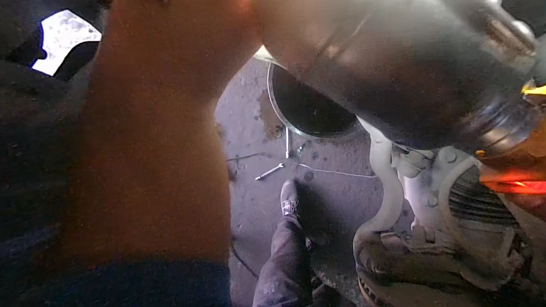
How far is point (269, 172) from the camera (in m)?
1.41
